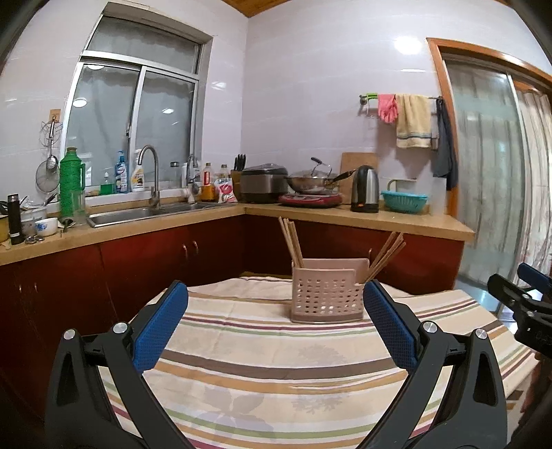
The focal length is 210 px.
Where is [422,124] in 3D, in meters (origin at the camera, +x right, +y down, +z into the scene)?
(0.871, -0.585, 0.944)

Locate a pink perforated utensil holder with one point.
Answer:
(326,296)

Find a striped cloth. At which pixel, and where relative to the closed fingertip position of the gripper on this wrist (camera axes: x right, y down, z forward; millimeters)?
(276,363), offset (0, 228, 207)

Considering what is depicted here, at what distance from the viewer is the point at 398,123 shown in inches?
40.79

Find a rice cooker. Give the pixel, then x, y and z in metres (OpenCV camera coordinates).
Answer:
(264, 183), at (-0.071, -0.233, 1.243)

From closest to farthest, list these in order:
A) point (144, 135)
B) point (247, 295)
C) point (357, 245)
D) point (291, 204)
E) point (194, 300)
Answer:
point (194, 300)
point (247, 295)
point (357, 245)
point (291, 204)
point (144, 135)

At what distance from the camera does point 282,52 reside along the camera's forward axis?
57.01 inches

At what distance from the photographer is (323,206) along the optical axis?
3.558ft

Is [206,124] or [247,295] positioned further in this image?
[206,124]

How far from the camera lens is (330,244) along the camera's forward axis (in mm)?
913

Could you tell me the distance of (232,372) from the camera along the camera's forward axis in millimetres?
306

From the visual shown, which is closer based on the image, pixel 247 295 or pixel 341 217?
pixel 247 295

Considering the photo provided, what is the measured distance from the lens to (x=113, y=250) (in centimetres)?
58.2

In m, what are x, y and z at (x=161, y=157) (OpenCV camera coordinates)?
(-0.873, -0.498, 1.402)

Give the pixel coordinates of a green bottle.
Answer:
[71,183]

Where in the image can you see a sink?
(145, 212)

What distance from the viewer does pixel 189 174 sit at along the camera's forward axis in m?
1.362

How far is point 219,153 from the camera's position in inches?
64.96

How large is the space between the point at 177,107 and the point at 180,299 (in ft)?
6.041

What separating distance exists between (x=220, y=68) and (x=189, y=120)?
1.879ft

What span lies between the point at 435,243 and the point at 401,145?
70.5cm

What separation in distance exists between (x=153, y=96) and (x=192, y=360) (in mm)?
1736
